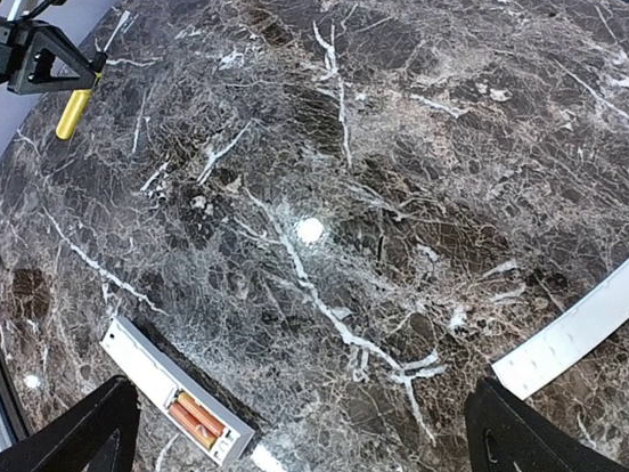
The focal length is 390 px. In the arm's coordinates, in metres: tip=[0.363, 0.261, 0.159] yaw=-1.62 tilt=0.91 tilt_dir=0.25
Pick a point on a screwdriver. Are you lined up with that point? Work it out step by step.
Screwdriver: pixel (79, 100)
Going straight down, the gripper lands at: (390, 381)
Gap right in the image: about -0.263 m
Gap up in the image: about 0.242 m
Image right, in the arm's axes = (cos(yaw), sin(yaw)) = (cos(-1.62), sin(-1.62)) = (-0.049, -0.999)
Image up, in the arm's axes = (-sin(yaw), cos(yaw)) = (0.999, -0.049)
Move = gap right * image right + gap up * image up = -0.263 * (-0.049, -0.999) + 0.242 * (0.999, -0.049) = (0.255, 0.251) m
Goal = tip + move = (0.363, 0.261) + (0.255, 0.251) = (0.618, 0.512) m
Length of the move = sqrt(0.255^2 + 0.251^2) = 0.358 m
Lined up (within 0.02 m)? 0.358 >= 0.02, so no
